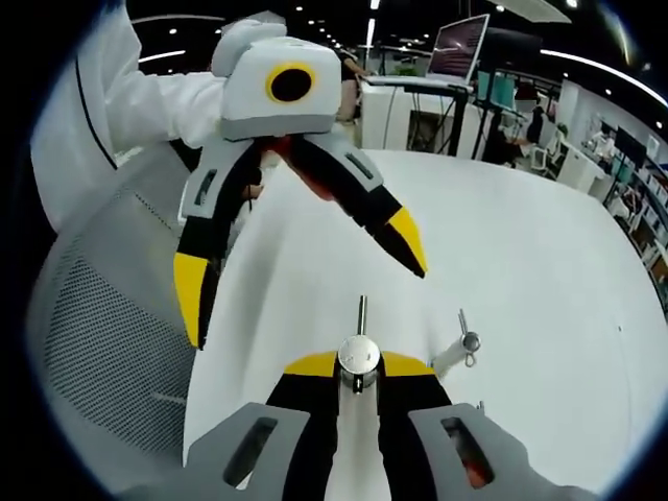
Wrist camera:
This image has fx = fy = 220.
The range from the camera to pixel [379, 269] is 22.8 cm.
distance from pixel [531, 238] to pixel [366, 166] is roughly 30.2 cm
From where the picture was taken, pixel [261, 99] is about 9.3 cm away.
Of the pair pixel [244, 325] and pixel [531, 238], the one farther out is pixel [531, 238].
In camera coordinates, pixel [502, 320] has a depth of 17.9 cm.
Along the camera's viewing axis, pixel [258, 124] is 10.9 cm out.
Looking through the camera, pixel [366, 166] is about 15.1 cm away.
